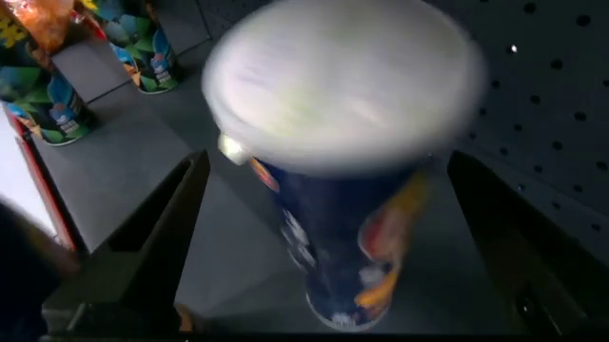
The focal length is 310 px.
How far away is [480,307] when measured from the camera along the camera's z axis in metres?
0.22

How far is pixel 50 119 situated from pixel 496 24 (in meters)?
0.43

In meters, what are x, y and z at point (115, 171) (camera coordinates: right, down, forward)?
(-0.205, 0.000, 0.344)

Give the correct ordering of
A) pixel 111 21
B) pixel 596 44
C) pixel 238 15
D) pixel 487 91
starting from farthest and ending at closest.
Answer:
pixel 238 15 > pixel 111 21 > pixel 487 91 > pixel 596 44

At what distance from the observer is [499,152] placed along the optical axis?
236mm

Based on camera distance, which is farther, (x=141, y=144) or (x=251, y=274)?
(x=141, y=144)

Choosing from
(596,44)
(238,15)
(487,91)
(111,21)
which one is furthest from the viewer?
(238,15)

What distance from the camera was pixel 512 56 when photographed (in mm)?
191

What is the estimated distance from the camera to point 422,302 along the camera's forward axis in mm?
224

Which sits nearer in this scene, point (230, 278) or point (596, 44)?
point (596, 44)

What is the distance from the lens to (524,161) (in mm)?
225

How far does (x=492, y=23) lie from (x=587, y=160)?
104 mm

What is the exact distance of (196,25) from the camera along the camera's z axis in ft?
1.68

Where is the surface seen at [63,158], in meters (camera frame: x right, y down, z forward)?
(-0.280, -0.016, 0.366)

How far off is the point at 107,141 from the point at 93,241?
141mm

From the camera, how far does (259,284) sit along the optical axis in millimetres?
249

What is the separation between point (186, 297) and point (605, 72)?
307 millimetres

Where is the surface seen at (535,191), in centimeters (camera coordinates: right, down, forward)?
(17.5, 1.5, 23.2)

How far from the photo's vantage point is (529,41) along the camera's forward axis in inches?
7.08

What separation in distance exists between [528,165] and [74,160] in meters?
0.45

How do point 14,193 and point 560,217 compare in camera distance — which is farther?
point 14,193

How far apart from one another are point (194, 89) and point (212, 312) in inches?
11.67

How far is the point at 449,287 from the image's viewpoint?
0.23 meters
